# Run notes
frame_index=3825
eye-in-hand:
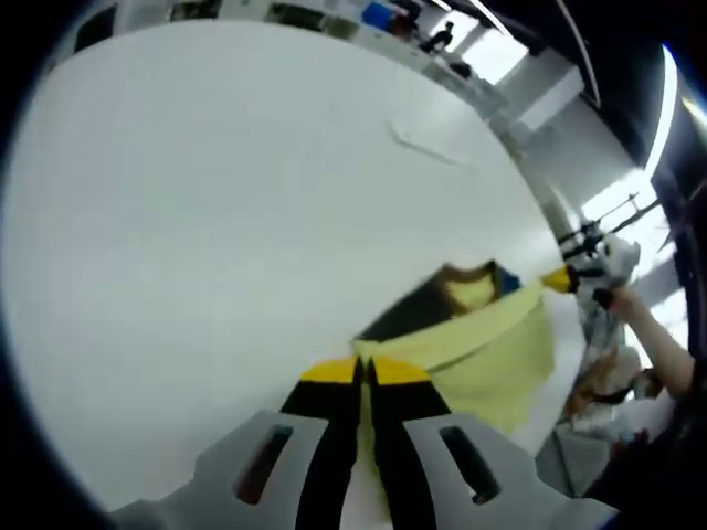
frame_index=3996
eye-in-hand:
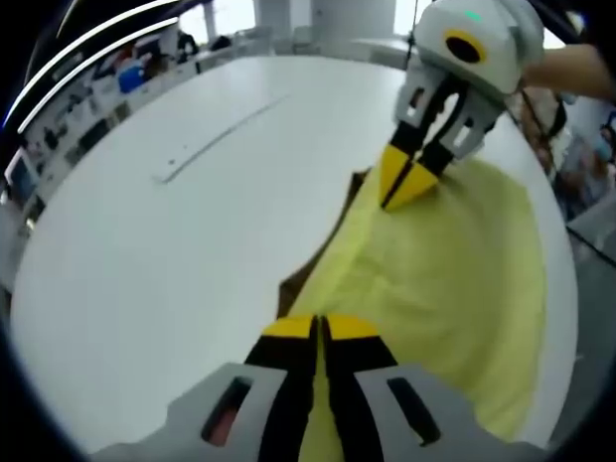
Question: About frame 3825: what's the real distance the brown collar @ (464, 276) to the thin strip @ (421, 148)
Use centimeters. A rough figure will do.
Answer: 23 centimeters.

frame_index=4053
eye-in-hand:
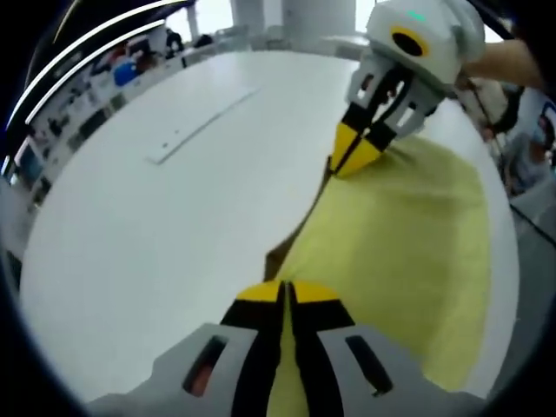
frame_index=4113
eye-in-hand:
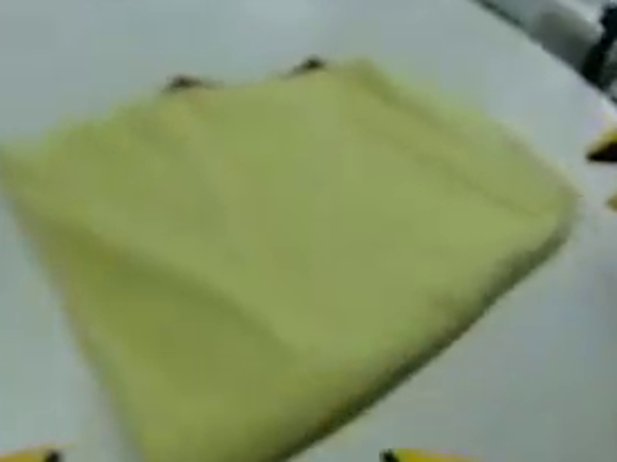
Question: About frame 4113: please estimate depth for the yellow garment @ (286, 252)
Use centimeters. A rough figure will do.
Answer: 23 centimeters.

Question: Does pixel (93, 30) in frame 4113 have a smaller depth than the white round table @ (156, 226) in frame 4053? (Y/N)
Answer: N.

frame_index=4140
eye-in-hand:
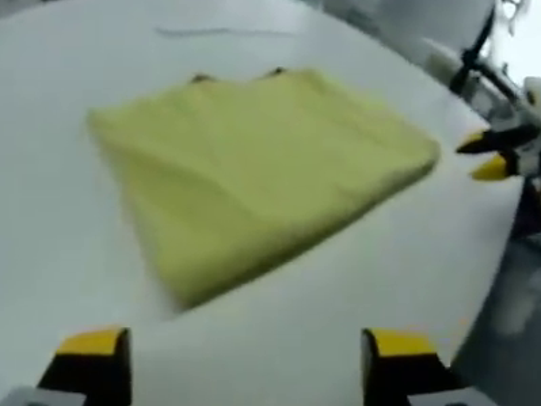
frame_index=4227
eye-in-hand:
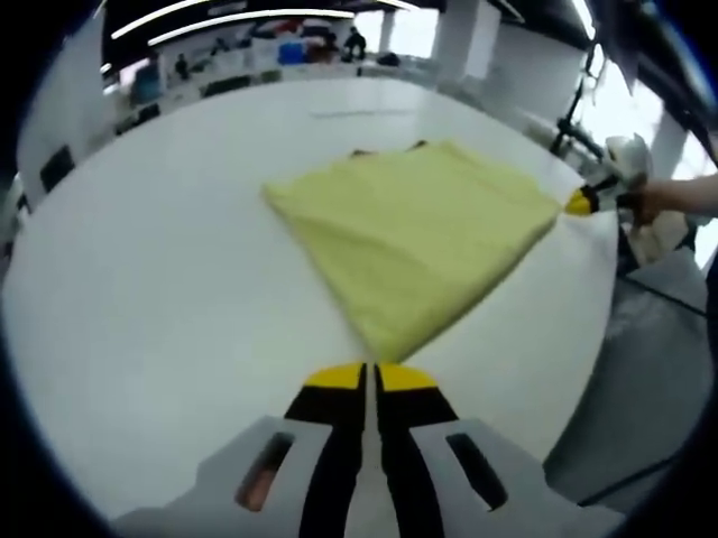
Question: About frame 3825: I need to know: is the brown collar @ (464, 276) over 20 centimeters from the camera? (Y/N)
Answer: Y.

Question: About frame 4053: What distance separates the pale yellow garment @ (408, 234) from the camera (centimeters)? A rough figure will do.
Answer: 13 centimeters.

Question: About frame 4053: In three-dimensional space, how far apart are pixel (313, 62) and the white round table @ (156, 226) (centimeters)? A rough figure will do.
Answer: 60 centimeters.

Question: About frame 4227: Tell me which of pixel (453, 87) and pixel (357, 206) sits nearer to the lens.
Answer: Pixel (357, 206).

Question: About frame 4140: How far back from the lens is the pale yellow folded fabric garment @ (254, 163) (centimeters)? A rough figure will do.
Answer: 23 centimeters.

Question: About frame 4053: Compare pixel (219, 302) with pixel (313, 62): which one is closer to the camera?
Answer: Pixel (219, 302).

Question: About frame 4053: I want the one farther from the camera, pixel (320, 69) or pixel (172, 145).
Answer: Pixel (320, 69).

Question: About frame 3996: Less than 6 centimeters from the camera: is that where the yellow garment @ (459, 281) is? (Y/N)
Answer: N.

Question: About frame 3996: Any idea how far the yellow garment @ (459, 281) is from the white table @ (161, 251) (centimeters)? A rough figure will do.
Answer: 25 centimeters.

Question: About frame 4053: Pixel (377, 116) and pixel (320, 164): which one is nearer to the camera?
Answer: Pixel (320, 164).

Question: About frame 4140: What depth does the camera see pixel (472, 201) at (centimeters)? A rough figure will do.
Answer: 31 centimeters.

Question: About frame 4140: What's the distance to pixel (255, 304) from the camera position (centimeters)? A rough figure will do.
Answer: 16 centimeters.

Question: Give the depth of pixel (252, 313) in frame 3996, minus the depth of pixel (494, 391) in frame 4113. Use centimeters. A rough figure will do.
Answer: -9 centimeters.

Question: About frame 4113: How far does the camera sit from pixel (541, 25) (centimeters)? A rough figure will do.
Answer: 203 centimeters.

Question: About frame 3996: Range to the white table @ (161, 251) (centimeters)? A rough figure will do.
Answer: 16 centimeters.

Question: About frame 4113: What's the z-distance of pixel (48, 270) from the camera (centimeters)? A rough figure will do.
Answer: 18 centimeters.

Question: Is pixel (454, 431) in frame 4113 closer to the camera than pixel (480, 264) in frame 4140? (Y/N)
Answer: Y.

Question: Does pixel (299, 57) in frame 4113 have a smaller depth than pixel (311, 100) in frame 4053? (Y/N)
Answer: N.

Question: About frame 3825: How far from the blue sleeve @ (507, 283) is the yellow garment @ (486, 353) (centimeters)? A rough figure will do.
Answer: 14 centimeters.

